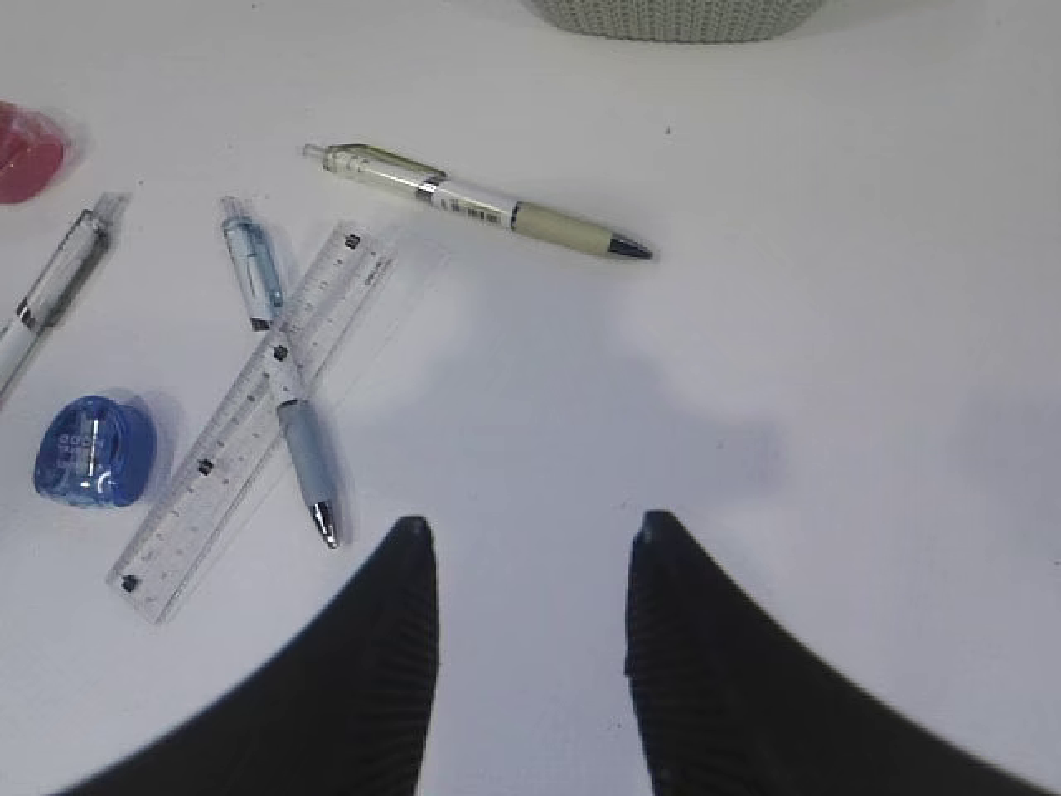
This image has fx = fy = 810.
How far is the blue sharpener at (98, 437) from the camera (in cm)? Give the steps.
Physical span ≈ 4.0 cm
Endpoints: (88, 506), (105, 397)
Span in pixels = sqrt((105 - 88)^2 + (506 - 397)^2) = 110 px
Depth = focal length * physical span / span in pixels = 810 * 4.0 / 110 = 29.5 cm
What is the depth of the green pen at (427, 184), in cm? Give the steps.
Physical span ≈ 15.2 cm
Endpoints: (306, 144), (652, 259)
Span in pixels = sqrt((652 - 306)^2 + (259 - 144)^2) = 365 px
Depth = focal length * physical span / span in pixels = 810 * 15.2 / 365 = 33.7 cm
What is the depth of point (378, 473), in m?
0.30
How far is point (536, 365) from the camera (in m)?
0.30
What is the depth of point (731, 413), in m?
0.29
